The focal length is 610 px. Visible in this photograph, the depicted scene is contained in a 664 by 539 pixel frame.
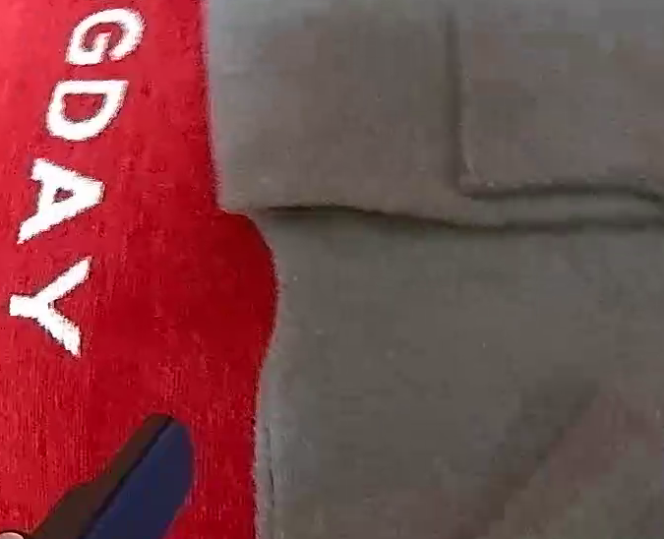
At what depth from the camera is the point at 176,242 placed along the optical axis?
20.4cm

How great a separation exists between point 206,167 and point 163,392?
7.8 centimetres

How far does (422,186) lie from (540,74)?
0.066 metres

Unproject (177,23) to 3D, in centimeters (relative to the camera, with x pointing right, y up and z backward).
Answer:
(-6.3, 9.5, -22.1)

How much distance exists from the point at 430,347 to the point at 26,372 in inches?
5.58

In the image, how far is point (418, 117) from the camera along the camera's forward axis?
20.9 centimetres

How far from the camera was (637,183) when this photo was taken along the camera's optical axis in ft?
0.641

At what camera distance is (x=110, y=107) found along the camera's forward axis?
21.4 cm

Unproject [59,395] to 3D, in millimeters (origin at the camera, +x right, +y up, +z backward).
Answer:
(-95, -43, -194)

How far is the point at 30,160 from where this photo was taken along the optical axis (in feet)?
0.690

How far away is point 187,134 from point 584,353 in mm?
159

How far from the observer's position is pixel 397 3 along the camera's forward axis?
0.719 feet

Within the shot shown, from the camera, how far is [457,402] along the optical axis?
19.1 centimetres

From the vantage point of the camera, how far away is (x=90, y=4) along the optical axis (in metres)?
0.225

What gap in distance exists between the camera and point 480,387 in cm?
19.2

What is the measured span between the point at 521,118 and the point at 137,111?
0.141 meters

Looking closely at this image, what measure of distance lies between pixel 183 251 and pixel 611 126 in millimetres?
159

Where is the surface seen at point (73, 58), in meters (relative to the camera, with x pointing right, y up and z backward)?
(-0.106, 0.082, -0.219)
